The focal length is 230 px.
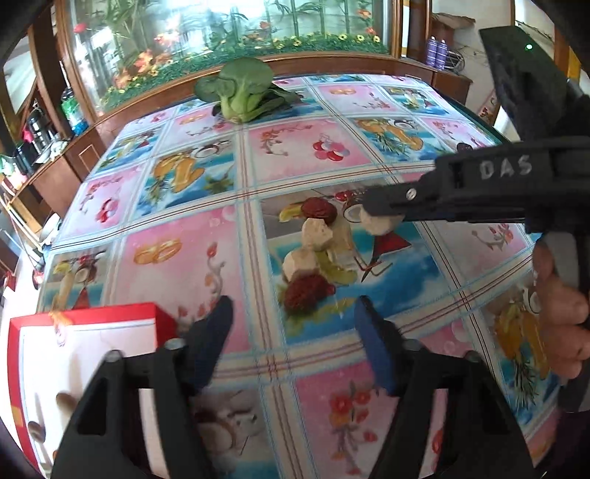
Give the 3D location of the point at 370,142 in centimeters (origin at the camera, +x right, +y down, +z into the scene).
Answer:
(9.2, -11.8, 23.8)

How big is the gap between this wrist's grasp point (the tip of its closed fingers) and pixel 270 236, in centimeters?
5.7

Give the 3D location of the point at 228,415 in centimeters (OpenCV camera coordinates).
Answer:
(-3.6, 9.9, 9.8)

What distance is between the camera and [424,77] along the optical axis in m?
0.89

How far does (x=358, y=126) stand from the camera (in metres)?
0.27

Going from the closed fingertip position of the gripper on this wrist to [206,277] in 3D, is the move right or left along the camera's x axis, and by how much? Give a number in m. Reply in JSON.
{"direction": "left", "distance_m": 0.061}

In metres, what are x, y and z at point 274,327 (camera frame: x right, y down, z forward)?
(-0.011, 0.051, 0.130)

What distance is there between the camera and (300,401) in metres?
0.10

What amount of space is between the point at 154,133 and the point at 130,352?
377 mm

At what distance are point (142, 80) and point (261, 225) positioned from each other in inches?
46.98

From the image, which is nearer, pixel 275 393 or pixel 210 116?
pixel 275 393

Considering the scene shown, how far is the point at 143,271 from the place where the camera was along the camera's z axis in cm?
15.9

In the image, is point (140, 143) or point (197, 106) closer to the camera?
point (140, 143)

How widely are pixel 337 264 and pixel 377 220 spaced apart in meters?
0.04

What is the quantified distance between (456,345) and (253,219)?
178 millimetres

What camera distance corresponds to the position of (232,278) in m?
0.15

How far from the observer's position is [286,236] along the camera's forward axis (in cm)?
16.8

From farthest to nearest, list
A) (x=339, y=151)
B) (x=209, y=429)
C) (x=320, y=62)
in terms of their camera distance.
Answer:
(x=320, y=62), (x=339, y=151), (x=209, y=429)

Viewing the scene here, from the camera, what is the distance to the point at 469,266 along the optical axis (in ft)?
0.46

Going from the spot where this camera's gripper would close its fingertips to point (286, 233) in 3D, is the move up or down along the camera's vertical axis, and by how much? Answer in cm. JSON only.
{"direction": "up", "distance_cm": 4.2}

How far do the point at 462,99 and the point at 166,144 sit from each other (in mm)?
1696

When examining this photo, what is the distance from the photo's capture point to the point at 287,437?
0.294ft

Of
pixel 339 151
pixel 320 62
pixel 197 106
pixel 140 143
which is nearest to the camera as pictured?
pixel 339 151

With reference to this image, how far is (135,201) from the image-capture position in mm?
213

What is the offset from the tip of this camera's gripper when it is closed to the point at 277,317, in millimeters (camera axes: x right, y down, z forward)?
(-9, 11, 4)

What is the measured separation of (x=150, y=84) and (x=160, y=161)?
97.7 cm

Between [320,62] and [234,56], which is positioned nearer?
[234,56]
